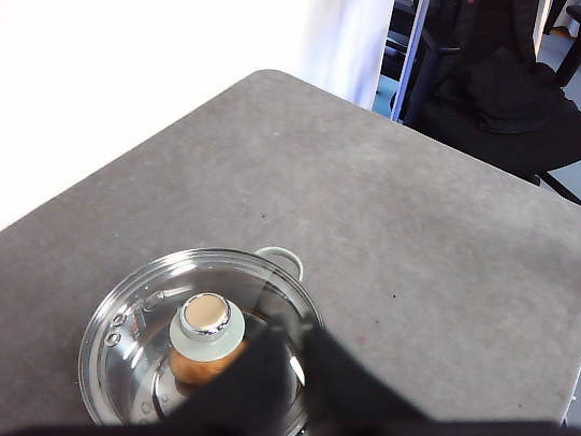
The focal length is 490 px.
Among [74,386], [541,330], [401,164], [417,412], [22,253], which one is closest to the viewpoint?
[417,412]

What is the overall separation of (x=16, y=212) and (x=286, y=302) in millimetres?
473

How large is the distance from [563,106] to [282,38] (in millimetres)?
989

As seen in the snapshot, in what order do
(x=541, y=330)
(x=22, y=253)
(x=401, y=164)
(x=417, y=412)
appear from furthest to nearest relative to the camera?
(x=401, y=164), (x=22, y=253), (x=541, y=330), (x=417, y=412)

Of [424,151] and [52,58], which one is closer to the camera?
[52,58]

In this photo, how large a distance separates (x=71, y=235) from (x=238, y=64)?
1.681 feet

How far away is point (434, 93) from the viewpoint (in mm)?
1597

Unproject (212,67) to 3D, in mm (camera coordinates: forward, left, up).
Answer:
(975, 155, 298)

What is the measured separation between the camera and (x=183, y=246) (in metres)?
0.748

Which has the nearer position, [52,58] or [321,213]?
[52,58]

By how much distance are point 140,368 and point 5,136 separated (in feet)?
1.265

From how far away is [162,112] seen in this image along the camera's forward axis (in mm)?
919

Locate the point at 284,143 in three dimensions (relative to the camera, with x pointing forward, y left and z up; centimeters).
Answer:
(92.6, 1.2, 14.1)

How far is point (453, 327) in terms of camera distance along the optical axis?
26.38 inches

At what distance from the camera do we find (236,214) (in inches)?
31.46

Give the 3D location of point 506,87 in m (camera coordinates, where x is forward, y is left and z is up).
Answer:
(1.547, -0.678, 0.410)

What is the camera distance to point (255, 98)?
3.356ft

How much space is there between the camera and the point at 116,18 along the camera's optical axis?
73.3cm

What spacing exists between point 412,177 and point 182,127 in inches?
17.57

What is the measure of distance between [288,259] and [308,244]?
126 millimetres

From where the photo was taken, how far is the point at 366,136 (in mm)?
948

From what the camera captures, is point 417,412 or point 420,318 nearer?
point 417,412

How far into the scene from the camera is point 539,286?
0.722 m
